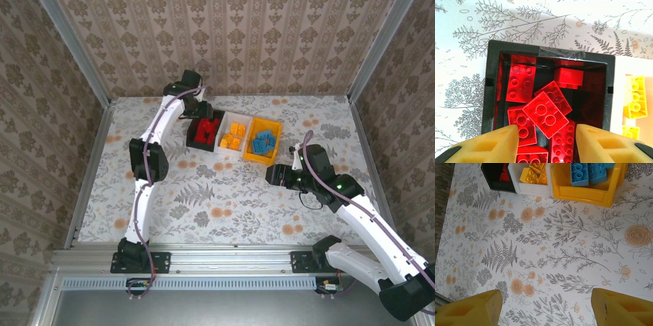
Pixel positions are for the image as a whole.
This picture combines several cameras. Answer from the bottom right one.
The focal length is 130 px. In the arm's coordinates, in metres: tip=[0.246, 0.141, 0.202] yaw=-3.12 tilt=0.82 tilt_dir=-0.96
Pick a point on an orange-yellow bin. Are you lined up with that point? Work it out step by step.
Orange-yellow bin: pixel (581, 195)
Going straight down, the gripper lands at: (596, 280)
Error right in the image ≈ -0.005 m
Error up in the image ≈ 0.159 m
Image right, in the arm's axes = (cos(yaw), sin(yaw)) = (cos(-3.12), sin(-3.12)) = (-1.000, -0.022)
Image up, in the arm's axes = (-sin(yaw), cos(yaw)) = (0.022, -1.000)
Move = error right × image right + error up × image up = -0.005 × (-1.000, -0.022) + 0.159 × (0.022, -1.000) = (0.008, -0.159) m
Goal = tip + move = (0.246, 0.141) + (0.008, -0.159) = (0.254, -0.018) m
Distance to move = √(0.008² + (-0.159)²) = 0.159 m
Lined up (within 0.02 m)? 0.159 ≥ 0.02, so no
